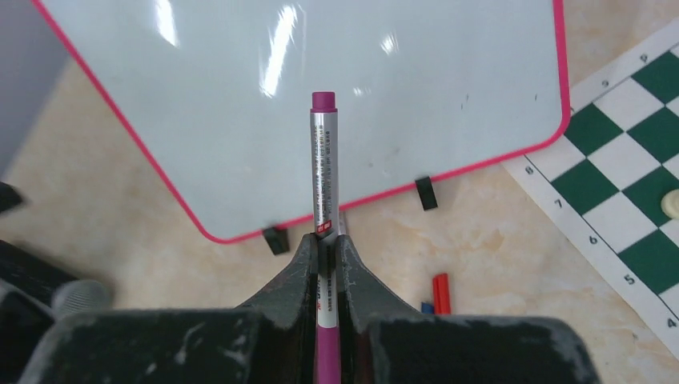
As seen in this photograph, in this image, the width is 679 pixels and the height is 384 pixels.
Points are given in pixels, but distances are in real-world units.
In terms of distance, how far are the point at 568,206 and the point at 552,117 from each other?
7.8 centimetres

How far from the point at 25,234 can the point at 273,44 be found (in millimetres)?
489

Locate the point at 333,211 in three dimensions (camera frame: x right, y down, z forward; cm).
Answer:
(-0.3, 0.7, 14.0)

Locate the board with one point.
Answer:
(200, 96)

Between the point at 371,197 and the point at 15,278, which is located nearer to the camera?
the point at 371,197

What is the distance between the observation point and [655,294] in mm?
258

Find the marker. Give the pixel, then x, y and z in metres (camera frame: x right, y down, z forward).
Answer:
(324,160), at (-0.006, -0.013, 0.135)

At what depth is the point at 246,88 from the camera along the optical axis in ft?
0.90

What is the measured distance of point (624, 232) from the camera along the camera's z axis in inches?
10.77

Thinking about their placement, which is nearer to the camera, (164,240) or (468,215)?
(468,215)

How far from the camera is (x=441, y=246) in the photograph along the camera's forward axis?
1.030 feet

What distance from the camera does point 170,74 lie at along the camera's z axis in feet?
0.89

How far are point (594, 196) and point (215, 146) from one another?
0.33 m

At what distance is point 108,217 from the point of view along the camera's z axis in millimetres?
446

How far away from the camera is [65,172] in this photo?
0.49 metres

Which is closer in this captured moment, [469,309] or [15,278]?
[469,309]

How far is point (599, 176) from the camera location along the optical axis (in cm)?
28.8

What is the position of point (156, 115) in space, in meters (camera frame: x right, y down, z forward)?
(-0.155, -0.067, 0.291)

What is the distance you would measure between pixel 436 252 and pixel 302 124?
16.5 cm
